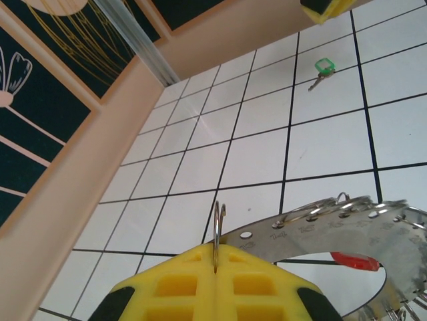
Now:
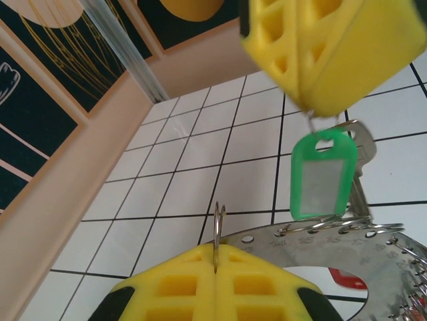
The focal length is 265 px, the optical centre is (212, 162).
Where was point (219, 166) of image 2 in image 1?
[229, 141]
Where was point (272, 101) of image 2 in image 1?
[283, 72]
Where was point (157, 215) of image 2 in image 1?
[169, 192]
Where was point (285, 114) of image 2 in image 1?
[296, 83]
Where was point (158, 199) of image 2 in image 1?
[170, 178]
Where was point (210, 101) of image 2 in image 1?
[220, 79]
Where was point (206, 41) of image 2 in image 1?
[213, 17]
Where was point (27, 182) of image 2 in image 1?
[45, 168]
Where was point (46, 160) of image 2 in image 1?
[62, 146]
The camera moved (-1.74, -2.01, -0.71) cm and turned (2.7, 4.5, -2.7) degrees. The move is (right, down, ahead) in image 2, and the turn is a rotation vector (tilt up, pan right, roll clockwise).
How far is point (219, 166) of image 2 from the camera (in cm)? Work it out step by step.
Same point in image 1: (229, 141)
Lens distortion: small
Without the rotation = (229, 141) rotated by (-2.7, -4.5, 2.7) degrees = (209, 154)
Disparity in y = 154 − 166 = -12 px
Pixels from centre = 154 − 162 = -8 px
Depth = (focal length × move down − pixels from centre × move ahead) / disparity = (265 × (-2.01) − (-8) × (-0.71)) / (-12) = (-532.65 − 5.68) / (-12) = -538.33 / (-12) = 44.9 cm
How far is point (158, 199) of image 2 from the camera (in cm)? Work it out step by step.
Same point in image 1: (170, 178)
Lens distortion: small
Without the rotation = (170, 178) rotated by (-2.7, -4.5, 2.7) degrees = (147, 188)
Disparity in x = 147 − 158 = -11 px
Pixels from centre = 147 − 212 = -65 px
Depth = (focal length × move right − pixels from centre × move ahead) / disparity = (265 × (-1.74) − (-65) × (-0.71)) / (-11) = (-461.1 − 46.15) / (-11) = -507.25 / (-11) = 46.1 cm
